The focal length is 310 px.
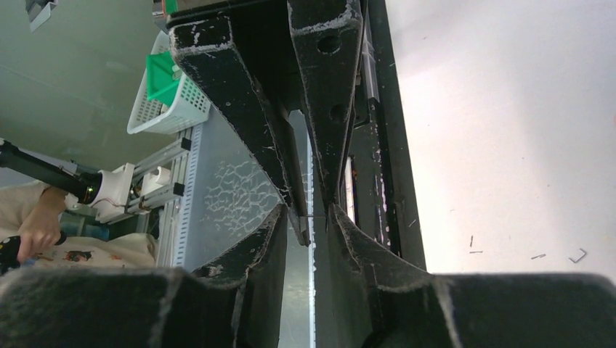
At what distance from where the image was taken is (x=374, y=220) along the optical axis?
16.55 inches

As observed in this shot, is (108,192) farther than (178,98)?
Yes

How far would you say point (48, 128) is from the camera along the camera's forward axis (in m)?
1.464

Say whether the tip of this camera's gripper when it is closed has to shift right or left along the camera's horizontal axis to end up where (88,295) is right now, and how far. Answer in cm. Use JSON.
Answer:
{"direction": "left", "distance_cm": 2.1}

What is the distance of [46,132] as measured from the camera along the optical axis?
4.844 ft

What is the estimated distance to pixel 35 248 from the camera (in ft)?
2.493

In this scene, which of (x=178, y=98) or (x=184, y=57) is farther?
(x=178, y=98)

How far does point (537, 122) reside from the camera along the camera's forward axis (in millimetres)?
335

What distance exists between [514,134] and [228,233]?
481mm

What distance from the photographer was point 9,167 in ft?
2.513

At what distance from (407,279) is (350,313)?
0.048ft

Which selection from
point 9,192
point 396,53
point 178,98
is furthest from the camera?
point 9,192

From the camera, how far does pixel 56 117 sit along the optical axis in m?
1.433

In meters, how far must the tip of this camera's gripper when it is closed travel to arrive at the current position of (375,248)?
0.062

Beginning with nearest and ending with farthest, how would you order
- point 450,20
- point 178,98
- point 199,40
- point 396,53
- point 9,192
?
1. point 199,40
2. point 450,20
3. point 396,53
4. point 178,98
5. point 9,192

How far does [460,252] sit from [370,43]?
1.191ft

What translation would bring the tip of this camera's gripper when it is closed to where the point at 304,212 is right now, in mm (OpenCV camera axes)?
(-2, 2, 10)

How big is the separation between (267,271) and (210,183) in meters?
0.644

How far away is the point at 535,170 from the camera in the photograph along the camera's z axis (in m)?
0.323

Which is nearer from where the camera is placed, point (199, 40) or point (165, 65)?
point (199, 40)

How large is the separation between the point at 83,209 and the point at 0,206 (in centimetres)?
20.3

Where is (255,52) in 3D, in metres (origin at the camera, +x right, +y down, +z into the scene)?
(-0.021, -0.047, 0.120)

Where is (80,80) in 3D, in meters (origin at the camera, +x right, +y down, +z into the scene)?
(-0.990, -0.405, 1.326)

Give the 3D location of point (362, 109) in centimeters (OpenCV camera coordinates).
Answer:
(7.9, -9.9, 47.8)

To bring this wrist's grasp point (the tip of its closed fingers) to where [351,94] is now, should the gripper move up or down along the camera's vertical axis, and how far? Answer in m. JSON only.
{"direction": "up", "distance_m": 0.047}

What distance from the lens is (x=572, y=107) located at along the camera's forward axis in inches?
12.61

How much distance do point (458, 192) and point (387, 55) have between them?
0.255m
